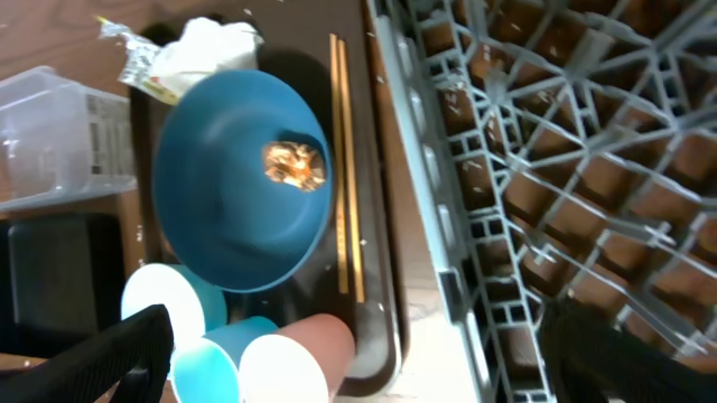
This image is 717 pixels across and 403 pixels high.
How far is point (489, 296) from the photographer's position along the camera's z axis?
0.935 feet

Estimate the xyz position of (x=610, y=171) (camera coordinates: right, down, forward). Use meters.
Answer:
(0.181, -0.020, 0.257)

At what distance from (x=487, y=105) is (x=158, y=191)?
0.320m

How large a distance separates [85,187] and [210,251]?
0.154 meters

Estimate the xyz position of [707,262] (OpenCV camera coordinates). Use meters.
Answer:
(0.235, 0.042, 0.240)

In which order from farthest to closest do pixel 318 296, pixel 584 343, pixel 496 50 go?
pixel 318 296, pixel 496 50, pixel 584 343

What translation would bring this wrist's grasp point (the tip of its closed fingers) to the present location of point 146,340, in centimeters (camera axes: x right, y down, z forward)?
(-4.7, -0.3, -1.3)

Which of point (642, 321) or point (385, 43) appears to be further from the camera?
point (642, 321)

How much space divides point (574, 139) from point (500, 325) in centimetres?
14.8

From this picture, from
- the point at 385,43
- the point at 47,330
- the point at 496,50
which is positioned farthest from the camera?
the point at 47,330

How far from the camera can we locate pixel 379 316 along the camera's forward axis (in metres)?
0.328

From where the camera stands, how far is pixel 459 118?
0.969 ft

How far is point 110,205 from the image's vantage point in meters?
0.469

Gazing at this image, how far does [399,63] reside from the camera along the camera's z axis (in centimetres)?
22.3

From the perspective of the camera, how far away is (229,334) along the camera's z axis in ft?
1.053

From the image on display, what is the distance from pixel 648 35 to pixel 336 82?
0.771 feet

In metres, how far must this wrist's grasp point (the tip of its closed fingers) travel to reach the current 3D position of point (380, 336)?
0.251

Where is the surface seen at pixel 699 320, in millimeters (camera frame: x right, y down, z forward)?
(230, 81, 241)

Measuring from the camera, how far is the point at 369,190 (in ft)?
1.076

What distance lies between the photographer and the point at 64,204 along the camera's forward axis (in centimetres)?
50.0

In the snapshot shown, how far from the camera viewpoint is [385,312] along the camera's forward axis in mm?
326

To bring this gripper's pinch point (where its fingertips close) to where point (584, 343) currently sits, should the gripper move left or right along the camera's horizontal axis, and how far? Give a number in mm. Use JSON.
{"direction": "right", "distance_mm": 48}

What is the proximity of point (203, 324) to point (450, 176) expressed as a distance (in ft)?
0.897

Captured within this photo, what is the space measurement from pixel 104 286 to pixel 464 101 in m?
0.455

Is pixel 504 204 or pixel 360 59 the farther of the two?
pixel 360 59

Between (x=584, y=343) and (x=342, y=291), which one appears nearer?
(x=584, y=343)

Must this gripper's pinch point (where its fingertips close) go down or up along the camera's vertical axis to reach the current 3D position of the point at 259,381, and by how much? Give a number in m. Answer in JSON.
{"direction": "down", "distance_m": 0.106}
